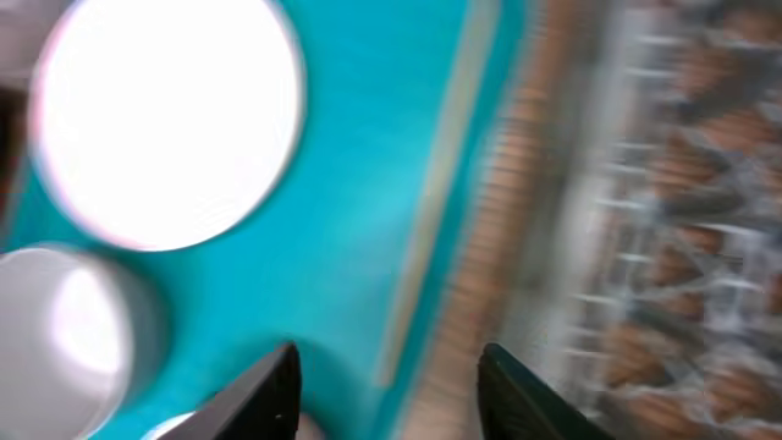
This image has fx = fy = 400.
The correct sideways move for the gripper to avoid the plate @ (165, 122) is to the right.
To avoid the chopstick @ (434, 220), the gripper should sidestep left.
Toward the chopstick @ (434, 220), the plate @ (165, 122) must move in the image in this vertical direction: down.
